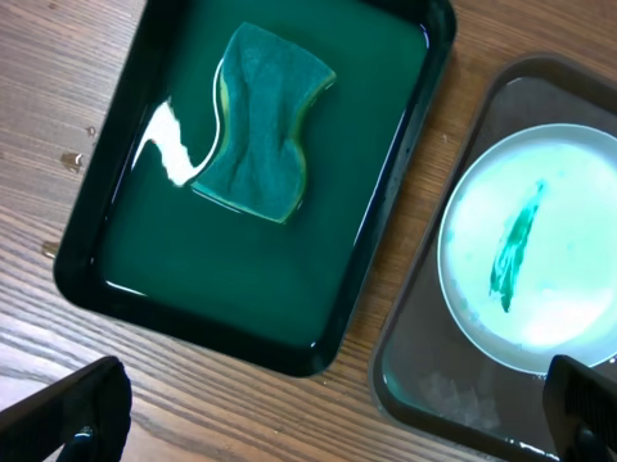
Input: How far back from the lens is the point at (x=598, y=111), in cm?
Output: 30.8cm
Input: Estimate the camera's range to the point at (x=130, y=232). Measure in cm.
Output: 30.2cm
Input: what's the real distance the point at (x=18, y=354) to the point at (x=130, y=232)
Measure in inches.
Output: 4.6in
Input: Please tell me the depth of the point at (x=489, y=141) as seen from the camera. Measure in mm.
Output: 308mm
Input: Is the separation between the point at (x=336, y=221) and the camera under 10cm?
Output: no
